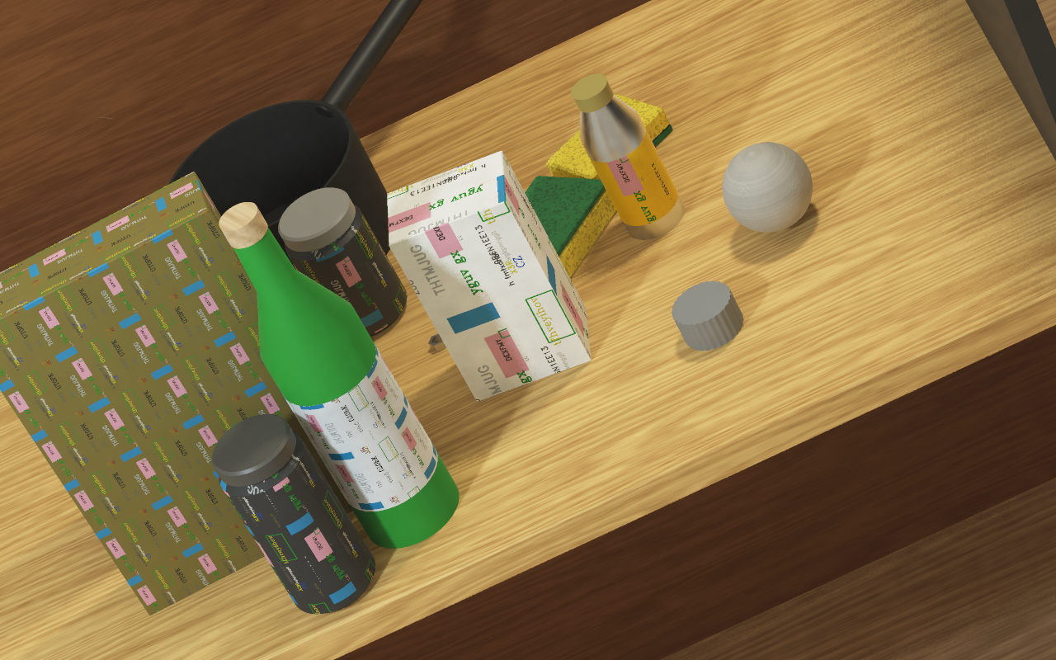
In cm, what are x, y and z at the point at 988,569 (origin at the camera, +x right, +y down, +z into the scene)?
(44.2, 23.0, 378.4)

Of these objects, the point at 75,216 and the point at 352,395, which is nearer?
the point at 352,395

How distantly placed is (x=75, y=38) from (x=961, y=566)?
1031 millimetres

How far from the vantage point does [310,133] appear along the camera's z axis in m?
3.269

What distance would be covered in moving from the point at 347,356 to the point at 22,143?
0.695m

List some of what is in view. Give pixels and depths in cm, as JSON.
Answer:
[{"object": "cap", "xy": [707, 315], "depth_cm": 293.2}, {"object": "box", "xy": [488, 276], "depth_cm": 293.9}]

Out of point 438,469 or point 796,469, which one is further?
point 796,469

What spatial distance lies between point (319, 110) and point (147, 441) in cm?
44.5

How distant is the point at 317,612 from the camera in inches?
113.81

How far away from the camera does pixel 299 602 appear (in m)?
2.892

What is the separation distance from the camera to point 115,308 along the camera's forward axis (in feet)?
9.276

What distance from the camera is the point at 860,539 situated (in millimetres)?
3840

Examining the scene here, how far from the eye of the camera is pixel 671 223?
3073mm

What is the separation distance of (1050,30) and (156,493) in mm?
1753

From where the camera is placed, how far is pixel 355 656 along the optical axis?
3.803 metres

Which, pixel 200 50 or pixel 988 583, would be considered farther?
pixel 988 583

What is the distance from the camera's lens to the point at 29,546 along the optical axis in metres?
3.109

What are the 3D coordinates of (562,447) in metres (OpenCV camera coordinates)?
(0.025, 0.087, 2.930)
